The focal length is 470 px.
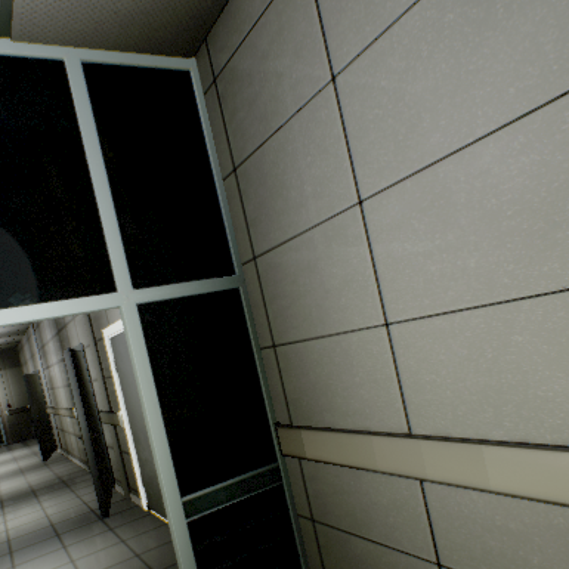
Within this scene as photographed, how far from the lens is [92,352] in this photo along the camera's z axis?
600cm

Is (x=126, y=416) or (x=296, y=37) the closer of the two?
(x=296, y=37)

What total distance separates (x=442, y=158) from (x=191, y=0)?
1515 mm

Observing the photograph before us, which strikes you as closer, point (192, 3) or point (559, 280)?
point (559, 280)

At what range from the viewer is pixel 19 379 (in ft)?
50.7

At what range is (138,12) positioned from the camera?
93.2 inches

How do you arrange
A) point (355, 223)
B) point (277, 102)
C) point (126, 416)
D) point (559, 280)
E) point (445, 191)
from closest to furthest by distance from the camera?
point (559, 280) → point (445, 191) → point (355, 223) → point (277, 102) → point (126, 416)

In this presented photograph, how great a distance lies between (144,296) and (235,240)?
65 cm

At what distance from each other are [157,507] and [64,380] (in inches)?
185

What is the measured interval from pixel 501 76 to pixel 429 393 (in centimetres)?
101

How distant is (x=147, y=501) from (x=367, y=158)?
4.75 m

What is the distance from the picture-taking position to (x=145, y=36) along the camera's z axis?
8.32ft

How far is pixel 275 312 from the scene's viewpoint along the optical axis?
2.51m

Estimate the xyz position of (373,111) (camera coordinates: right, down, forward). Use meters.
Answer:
(0.30, -0.60, 1.87)

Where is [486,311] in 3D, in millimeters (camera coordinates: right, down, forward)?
(627, 99, 1582)

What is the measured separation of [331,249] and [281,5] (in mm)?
1043

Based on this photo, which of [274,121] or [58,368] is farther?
[58,368]

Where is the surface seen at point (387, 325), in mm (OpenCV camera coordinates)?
(395, 176, 1909)

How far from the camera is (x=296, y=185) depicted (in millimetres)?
2263

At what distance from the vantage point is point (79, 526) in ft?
16.1

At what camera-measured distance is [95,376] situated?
622 cm

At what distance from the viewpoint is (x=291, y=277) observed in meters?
2.37

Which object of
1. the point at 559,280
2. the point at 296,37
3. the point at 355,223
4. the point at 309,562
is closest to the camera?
the point at 559,280
